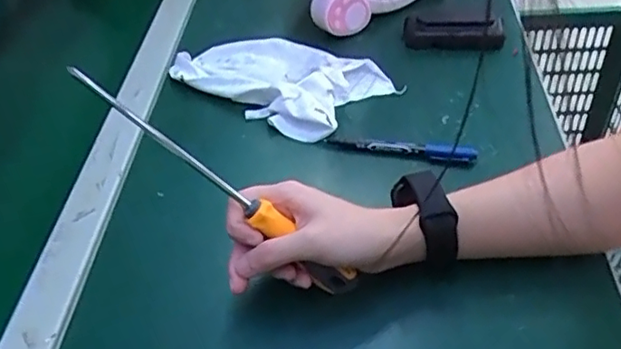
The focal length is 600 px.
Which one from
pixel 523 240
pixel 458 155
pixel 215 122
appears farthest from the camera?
pixel 215 122

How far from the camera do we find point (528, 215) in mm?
453

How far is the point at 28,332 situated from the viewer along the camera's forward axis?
428 mm

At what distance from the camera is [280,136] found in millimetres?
574

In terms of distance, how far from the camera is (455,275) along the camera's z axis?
1.432 ft

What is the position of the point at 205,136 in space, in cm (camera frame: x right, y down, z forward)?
(-10.1, -3.6, 58.4)

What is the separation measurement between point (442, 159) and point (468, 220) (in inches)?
3.90

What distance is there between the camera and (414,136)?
0.547m

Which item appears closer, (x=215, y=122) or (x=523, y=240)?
(x=523, y=240)

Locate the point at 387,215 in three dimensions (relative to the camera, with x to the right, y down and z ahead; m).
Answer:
(0.055, 0.029, 0.432)

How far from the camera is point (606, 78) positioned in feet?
4.319

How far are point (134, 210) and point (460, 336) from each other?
0.285 m

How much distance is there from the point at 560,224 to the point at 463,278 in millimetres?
87

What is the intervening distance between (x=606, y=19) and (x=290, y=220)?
1136mm

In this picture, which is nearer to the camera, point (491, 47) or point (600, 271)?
point (600, 271)

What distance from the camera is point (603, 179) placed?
0.453m

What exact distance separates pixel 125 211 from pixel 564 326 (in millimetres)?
353

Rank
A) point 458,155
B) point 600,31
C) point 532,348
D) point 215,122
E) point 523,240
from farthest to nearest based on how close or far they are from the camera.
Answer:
point 600,31, point 215,122, point 458,155, point 523,240, point 532,348

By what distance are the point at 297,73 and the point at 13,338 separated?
34.7 cm

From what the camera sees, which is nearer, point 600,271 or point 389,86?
point 600,271

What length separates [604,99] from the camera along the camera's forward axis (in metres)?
1.328

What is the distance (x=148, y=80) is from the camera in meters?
0.663

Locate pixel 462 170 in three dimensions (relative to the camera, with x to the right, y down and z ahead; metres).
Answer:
(0.132, -0.004, 0.524)
